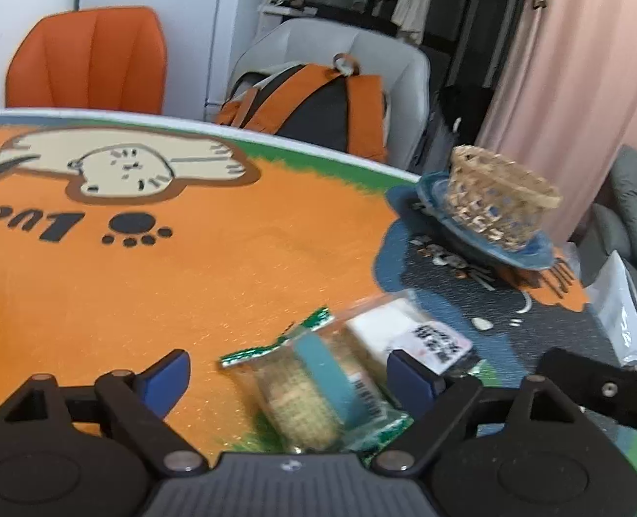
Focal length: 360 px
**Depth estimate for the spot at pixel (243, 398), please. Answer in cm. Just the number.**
16.8

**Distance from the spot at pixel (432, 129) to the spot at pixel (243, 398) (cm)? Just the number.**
173.6

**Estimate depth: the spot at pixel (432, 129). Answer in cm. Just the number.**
164.0

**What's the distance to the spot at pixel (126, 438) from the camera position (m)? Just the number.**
0.063

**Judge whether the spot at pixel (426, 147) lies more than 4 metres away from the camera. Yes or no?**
No

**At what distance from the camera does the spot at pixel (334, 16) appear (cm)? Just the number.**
254.7

